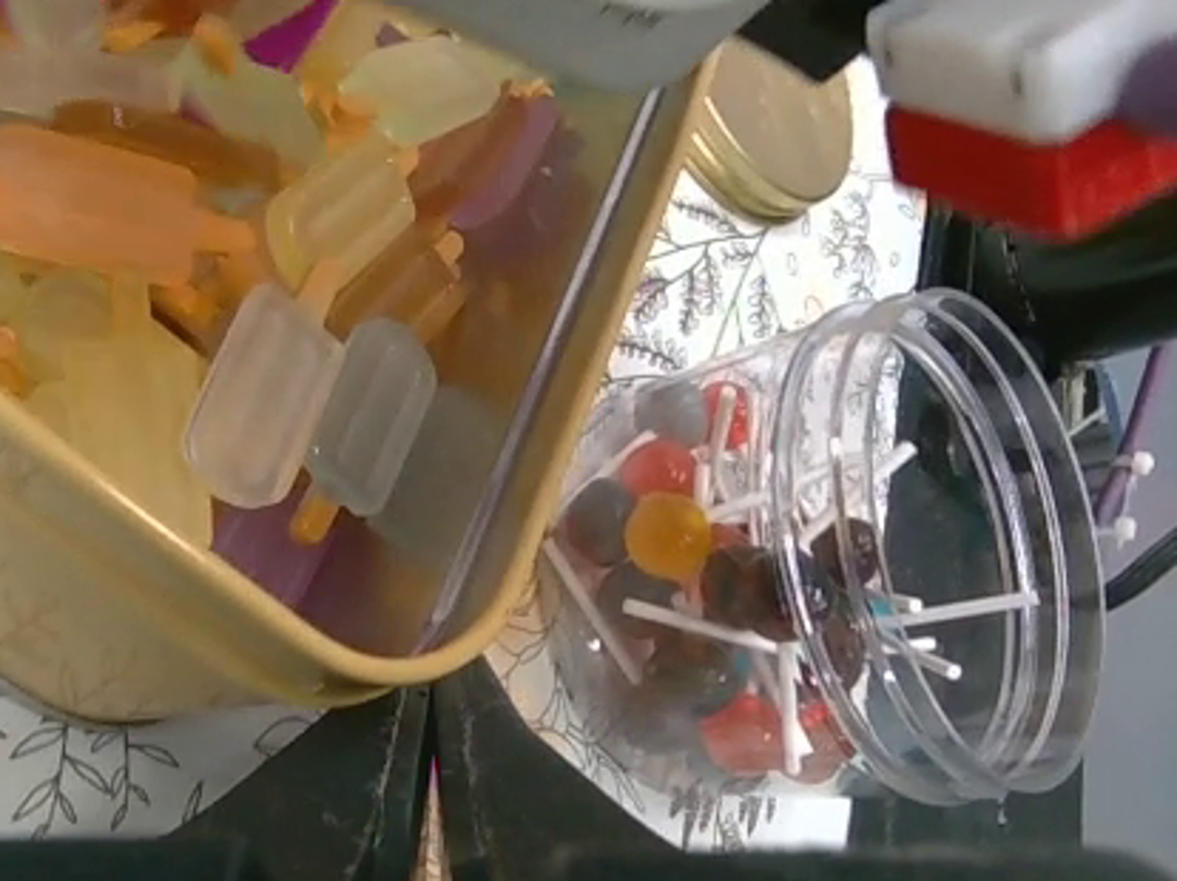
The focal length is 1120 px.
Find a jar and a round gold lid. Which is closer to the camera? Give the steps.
Jar: at (825, 527), depth ≈ 16.6 cm
Round gold lid: at (769, 134), depth ≈ 26.6 cm
Depths: 16.6 < 26.6
Closer to the camera: jar
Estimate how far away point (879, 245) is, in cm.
32.0
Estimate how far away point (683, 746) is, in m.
0.194
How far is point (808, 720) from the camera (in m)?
0.179
